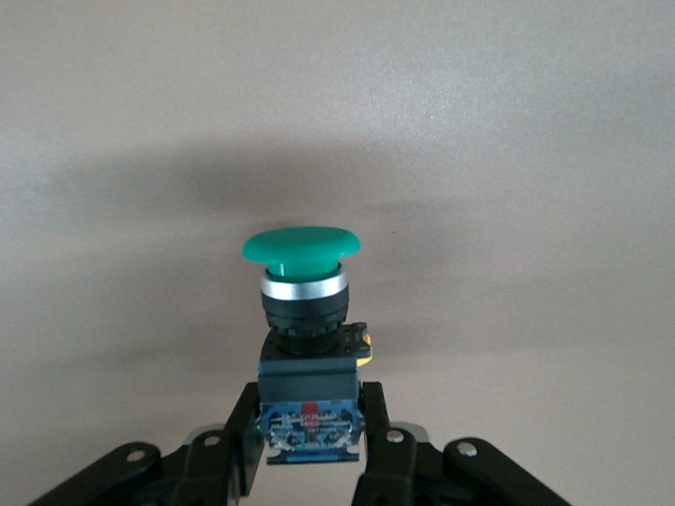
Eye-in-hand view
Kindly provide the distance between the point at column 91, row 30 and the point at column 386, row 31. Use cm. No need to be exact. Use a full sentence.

The segment joining the point at column 91, row 30 and the point at column 386, row 31 has a length of 12 cm.

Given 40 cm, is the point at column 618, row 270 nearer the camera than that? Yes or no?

Yes

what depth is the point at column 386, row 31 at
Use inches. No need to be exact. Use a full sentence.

In camera coordinates, the point at column 386, row 31 has a depth of 7 in.

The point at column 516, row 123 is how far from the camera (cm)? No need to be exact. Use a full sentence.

The point at column 516, row 123 appears at a camera distance of 18 cm.

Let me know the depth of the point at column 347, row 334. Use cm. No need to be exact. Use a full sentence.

From where the picture was taken, the point at column 347, row 334 is about 15 cm away.

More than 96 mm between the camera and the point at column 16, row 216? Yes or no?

Yes

